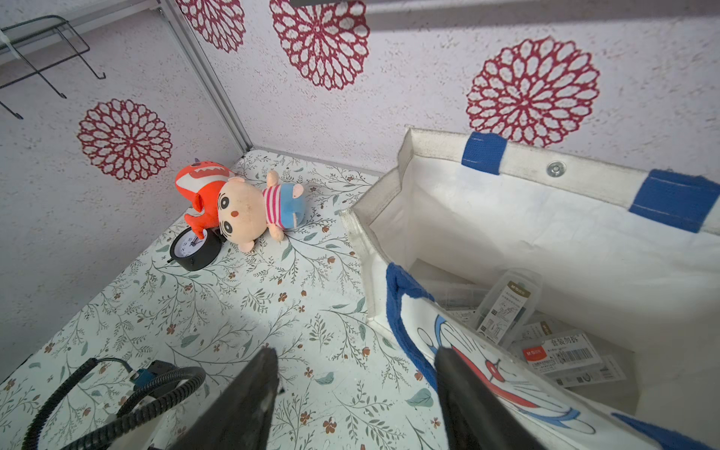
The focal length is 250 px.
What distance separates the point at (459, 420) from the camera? Approximately 7.4 centimeters.
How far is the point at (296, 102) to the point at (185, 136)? Approximately 32.8 centimeters.
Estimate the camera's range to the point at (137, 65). Approximately 56.1 centimeters.
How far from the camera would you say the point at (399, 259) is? Approximately 33.8 centimeters.
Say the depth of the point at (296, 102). Approximately 61.4 centimeters.
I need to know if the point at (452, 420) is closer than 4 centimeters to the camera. No.
